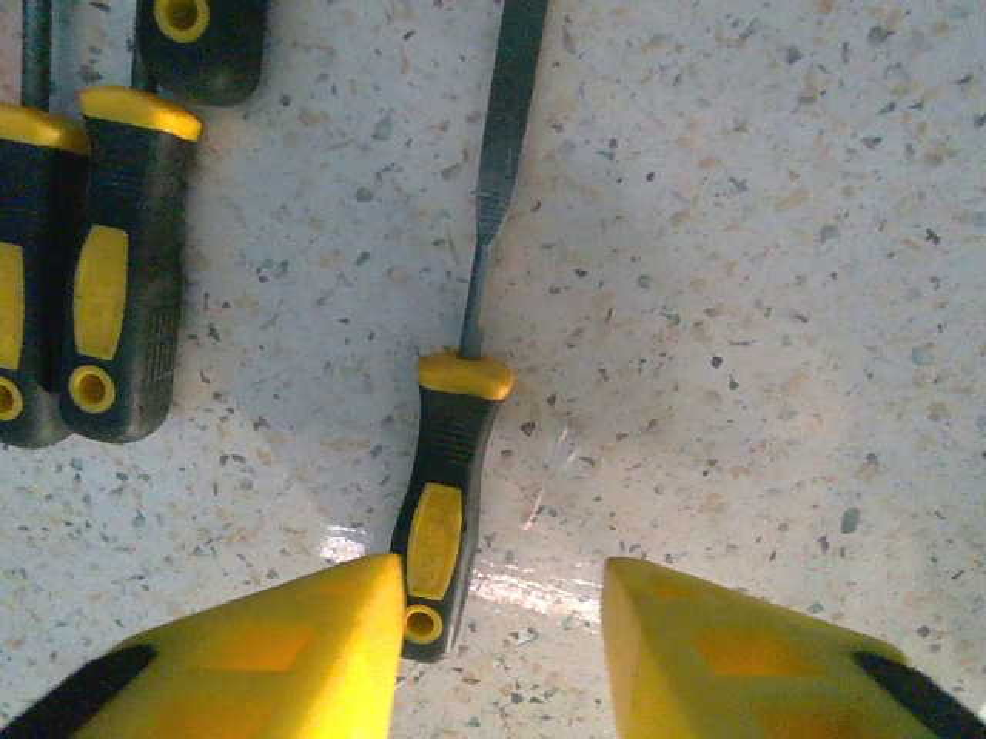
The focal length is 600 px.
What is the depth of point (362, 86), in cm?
10.2
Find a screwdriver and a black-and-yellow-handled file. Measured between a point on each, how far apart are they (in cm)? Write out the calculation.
Screwdriver: at (464, 385), depth: about 10.5 cm
Black-and-yellow-handled file: at (125, 291), depth: about 9.9 cm
Gap in the image plane: about 5.9 cm
Depth gap = 10.5 - 9.9 = 0.6 cm
Distance = sqrt(gap in the image plane^2 + depth gap^2) = sqrt(5.9^2 + 0.6^2) = 5.9 cm
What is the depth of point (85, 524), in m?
0.13
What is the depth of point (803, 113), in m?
0.10
